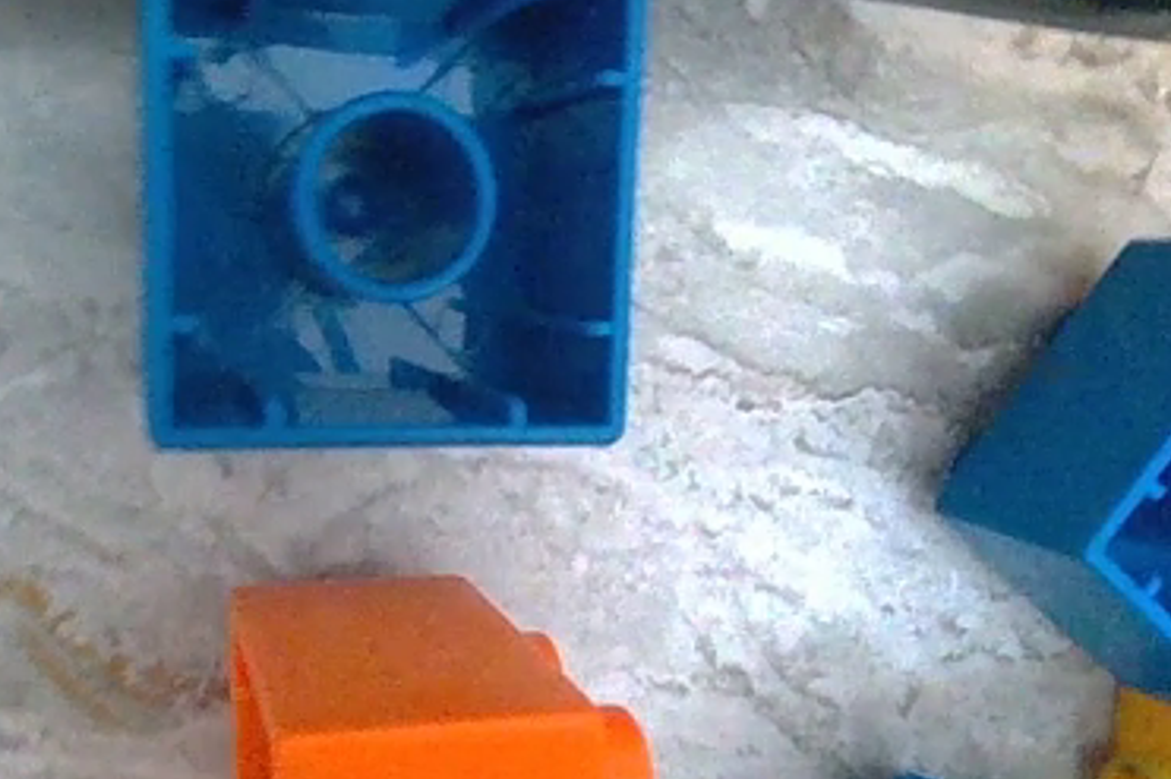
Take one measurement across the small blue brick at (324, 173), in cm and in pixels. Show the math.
Real size: about 3.1 cm
Endpoints: (146, 173), (632, 173)
Size in the image = 632 - 146 = 486 px
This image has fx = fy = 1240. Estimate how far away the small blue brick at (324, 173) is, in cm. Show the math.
Distance = focal length * real size / size in the image = 1240 * 3.1 / 486 = 7.9 cm
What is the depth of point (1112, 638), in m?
0.11
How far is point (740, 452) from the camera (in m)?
0.11
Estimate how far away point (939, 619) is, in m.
0.12
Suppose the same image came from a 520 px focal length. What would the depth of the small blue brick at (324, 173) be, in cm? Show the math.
Distance = focal length * real size / size in the image = 520 * 3.1 / 486 = 3.3 cm
